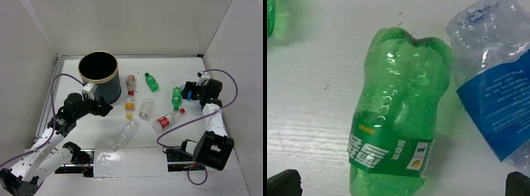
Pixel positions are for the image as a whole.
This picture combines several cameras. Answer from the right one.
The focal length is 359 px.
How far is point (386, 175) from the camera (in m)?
0.242
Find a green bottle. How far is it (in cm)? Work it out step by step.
Position in the image: (393, 121)
Edge pixels: (351, 130), (430, 150)
Size in the image = sqrt((430 - 351)**2 + (150 - 130)**2) = 81 px
Actual size ~ 5.6 cm
Distance = focal length * actual size / size in the image = 359 * 5.6 / 81 = 24.8 cm
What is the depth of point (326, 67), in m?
0.309
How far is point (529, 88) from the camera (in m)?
0.243
